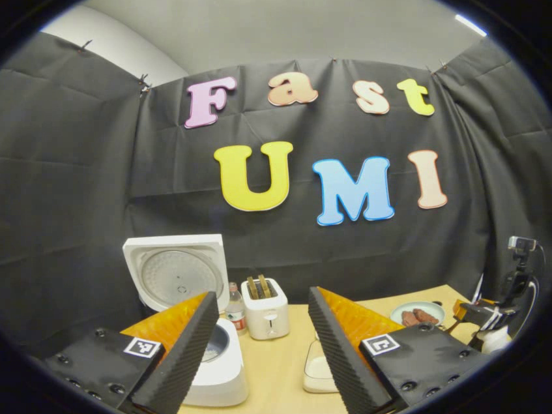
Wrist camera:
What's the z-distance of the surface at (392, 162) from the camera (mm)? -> 847 millimetres.
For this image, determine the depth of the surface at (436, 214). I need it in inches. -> 32 inches.
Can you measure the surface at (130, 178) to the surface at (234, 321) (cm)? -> 100 centimetres.
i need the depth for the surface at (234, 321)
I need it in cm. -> 59 centimetres.
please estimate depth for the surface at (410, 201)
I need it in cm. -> 83 centimetres.
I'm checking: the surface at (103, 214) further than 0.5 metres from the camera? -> Yes.
